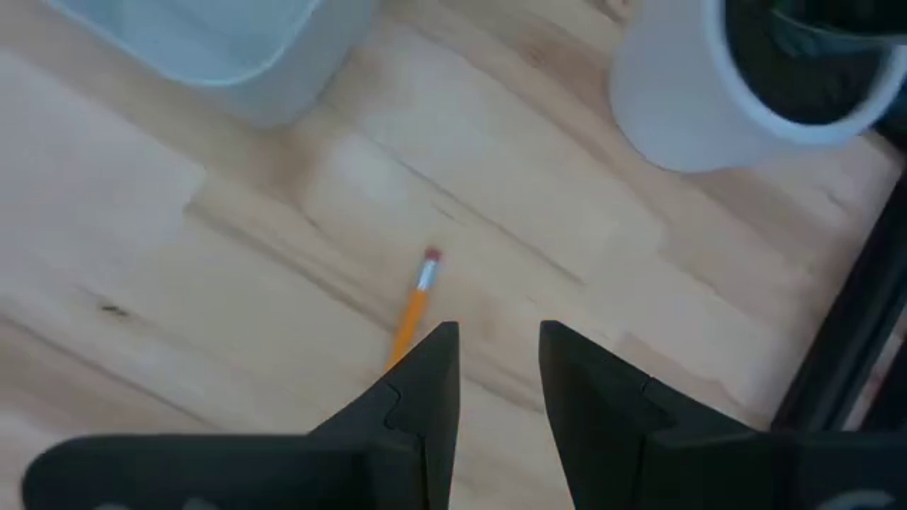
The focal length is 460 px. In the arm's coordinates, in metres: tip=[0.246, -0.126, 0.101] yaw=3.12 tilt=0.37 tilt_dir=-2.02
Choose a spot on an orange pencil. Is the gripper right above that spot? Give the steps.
Orange pencil: at (414, 312)
Spot straight below the gripper: (437, 290)
Error right in the image ≈ -0.011 m
Error up in the image ≈ -0.010 m
Image right, in the arm's axes = (cos(yaw), sin(yaw)) = (cos(3.12), sin(3.12)) = (-1.000, 0.022)
Image up, in the arm's axes = (-sin(yaw), cos(yaw)) = (-0.022, -1.000)
Move = error right × image right + error up × image up = -0.011 × (-1.000, 0.022) + (-0.010) × (-0.022, -1.000) = (0.011, 0.010) m
New position = tip + move = (0.246, -0.126) + (0.011, 0.010) = (0.257, -0.116) m
Distance to move = √(0.011² + 0.010²) = 0.015 m
Lined up (within 0.02 m)? 0.015 < 0.02, so yes
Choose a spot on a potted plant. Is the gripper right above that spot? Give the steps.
Potted plant: at (754, 78)
Spot straight below the gripper: (437, 290)
Error right in the image ≈ 0.114 m
Error up in the image ≈ 0.086 m
Image right, in the arm's axes = (cos(yaw), sin(yaw)) = (cos(3.12), sin(3.12)) = (-1.000, 0.022)
Image up, in the arm's axes = (-sin(yaw), cos(yaw)) = (-0.022, -1.000)
Move = error right × image right + error up × image up = 0.114 × (-1.000, 0.022) + 0.086 × (-0.022, -1.000) = (-0.116, -0.083) m
New position = tip + move = (0.246, -0.126) + (-0.116, -0.083) = (0.130, -0.209) m
Distance to move = √((-0.116)² + (-0.083)²) = 0.143 m
Lined up (within 0.02 m)? 0.143 ≥ 0.02, so no
